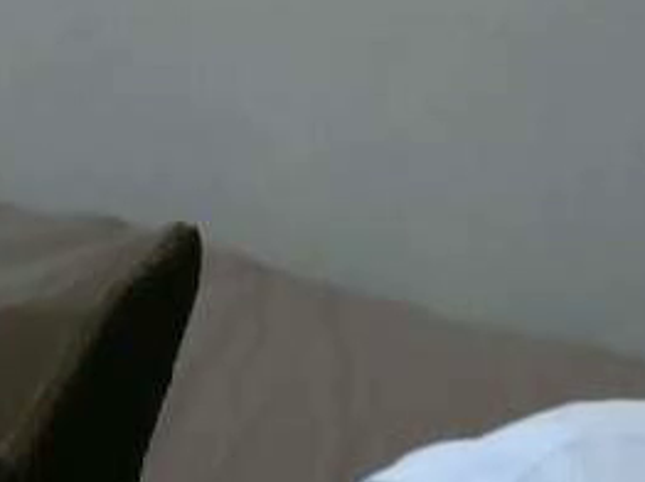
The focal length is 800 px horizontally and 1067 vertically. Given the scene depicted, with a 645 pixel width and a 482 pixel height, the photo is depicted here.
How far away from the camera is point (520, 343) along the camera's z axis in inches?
28.04

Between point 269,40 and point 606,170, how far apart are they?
13.79 inches

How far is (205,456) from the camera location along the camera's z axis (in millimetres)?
539

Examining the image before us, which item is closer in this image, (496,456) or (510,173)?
(496,456)

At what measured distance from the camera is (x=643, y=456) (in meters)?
0.394

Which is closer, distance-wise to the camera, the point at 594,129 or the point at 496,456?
the point at 496,456

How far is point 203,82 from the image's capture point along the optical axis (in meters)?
0.866

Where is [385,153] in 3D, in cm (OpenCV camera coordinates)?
(6.6, -6.6, 81.2)

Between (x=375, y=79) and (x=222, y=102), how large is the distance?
0.166 m

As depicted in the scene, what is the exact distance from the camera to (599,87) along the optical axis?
2.392 feet

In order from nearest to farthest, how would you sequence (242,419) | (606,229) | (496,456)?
(496,456)
(242,419)
(606,229)

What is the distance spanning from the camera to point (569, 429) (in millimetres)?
409

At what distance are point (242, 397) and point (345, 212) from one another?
0.914 ft

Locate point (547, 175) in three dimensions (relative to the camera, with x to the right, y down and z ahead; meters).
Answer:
(0.220, -0.048, 0.761)

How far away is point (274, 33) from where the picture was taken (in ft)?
2.719

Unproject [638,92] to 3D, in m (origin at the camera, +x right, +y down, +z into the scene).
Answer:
(0.295, -0.105, 0.717)

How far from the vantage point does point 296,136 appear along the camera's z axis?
2.761ft

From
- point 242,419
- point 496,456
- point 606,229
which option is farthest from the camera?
point 606,229

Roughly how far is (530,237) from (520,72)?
0.122 m

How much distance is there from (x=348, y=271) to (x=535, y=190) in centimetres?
20.7

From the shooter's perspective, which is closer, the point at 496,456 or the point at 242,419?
the point at 496,456

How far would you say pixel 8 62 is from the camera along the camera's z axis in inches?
36.99

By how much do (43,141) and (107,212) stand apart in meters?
0.092
